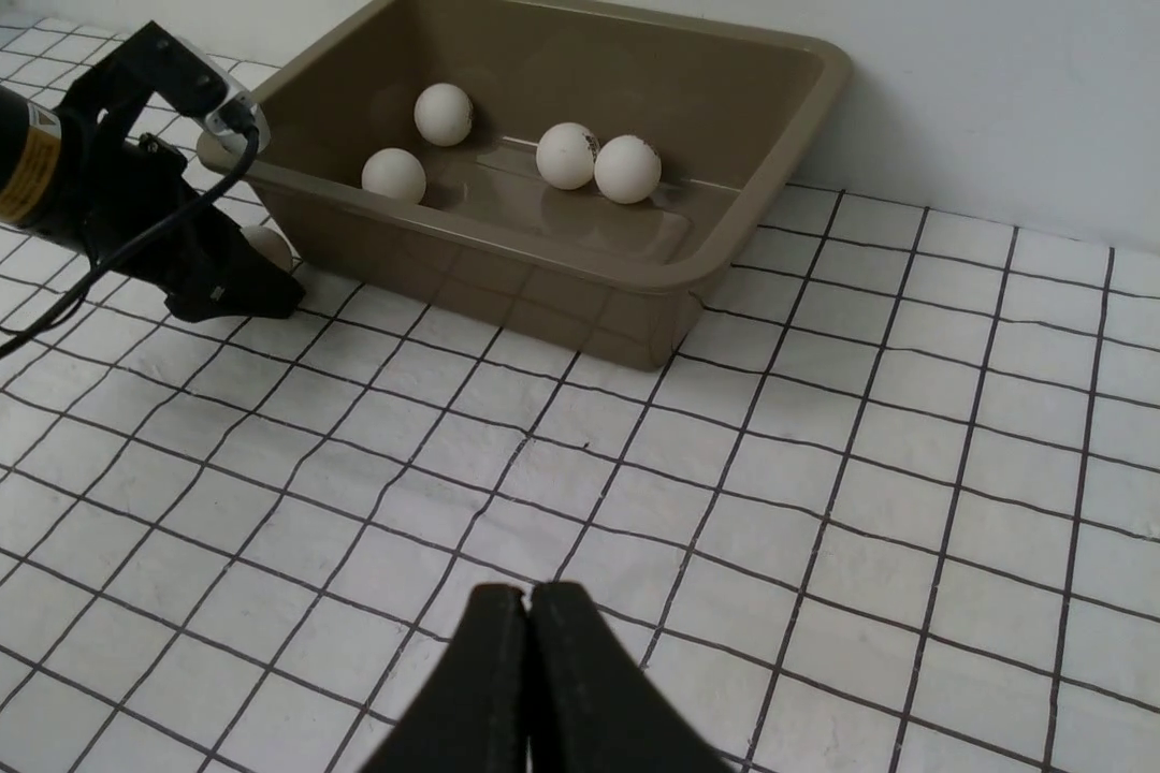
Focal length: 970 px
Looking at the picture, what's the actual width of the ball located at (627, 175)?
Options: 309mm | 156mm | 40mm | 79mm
40mm

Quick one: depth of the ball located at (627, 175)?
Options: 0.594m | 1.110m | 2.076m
0.594m

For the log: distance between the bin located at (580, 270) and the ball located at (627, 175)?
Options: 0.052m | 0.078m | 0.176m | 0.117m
0.176m

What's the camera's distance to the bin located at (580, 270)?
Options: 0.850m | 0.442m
0.442m

